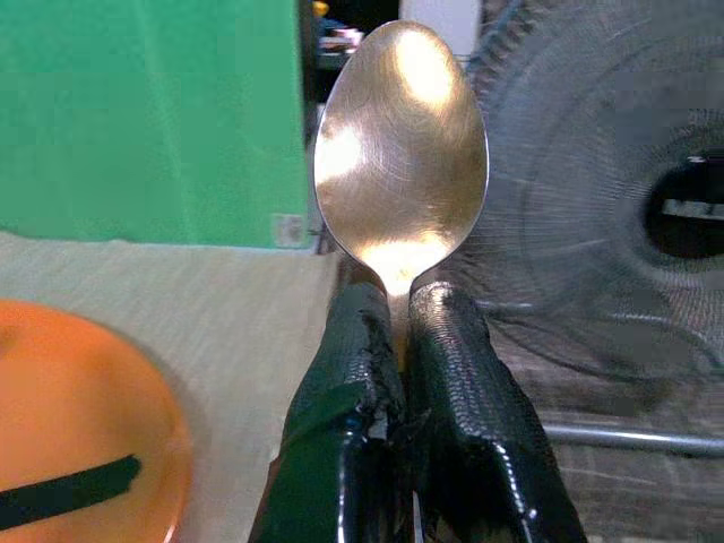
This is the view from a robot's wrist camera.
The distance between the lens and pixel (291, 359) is 10.1in.
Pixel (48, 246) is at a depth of 13.3in.
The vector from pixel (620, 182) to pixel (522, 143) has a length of 3.1in.
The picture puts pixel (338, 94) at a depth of 4.6in.
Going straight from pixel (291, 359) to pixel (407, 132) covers 6.8in.
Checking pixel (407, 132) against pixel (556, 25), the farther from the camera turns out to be pixel (556, 25).
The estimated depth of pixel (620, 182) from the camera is 13.7in.
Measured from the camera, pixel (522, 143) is 14.2in away.
